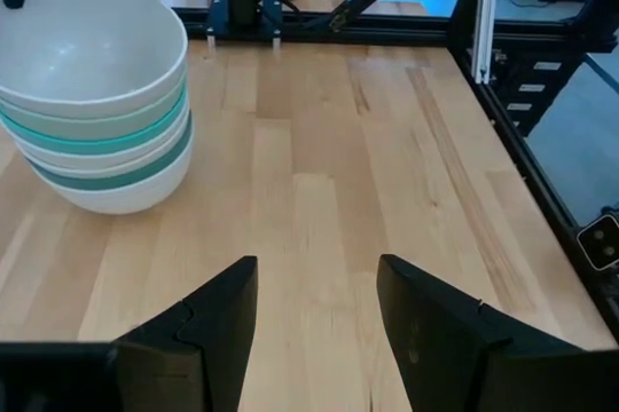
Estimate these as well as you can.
side-to-side offset of the top white bowl located at (78, 58) from fingertips
Measure in centimeters. Answer in JSON. Use signs: + is right.
=> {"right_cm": -19.7}
How much do the fingers need to go left or right to get in line with the teal bowl located at (114, 144), in centimeters? Answer in JSON. Count right as positive.
=> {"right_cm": -13.6}
The top white bowl located at (78, 58) — depth, in centimeters? Answer in JSON.
=> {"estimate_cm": 33.2}
What's the forward offset of the teal bowl located at (114, 144) from the fingertips along the tool axis, in centimeters? Answer in JSON.
=> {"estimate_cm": 17.5}
